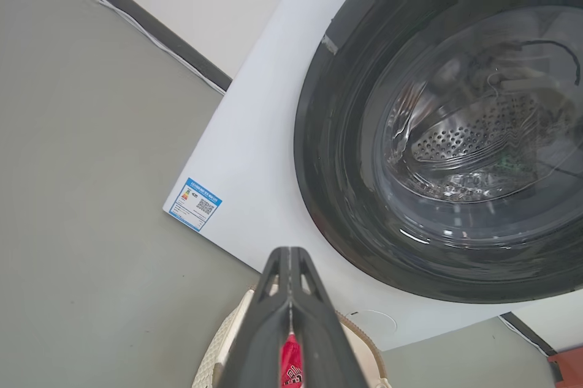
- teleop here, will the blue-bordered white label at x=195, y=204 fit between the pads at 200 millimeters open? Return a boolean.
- true
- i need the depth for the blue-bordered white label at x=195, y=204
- 53.6 centimeters
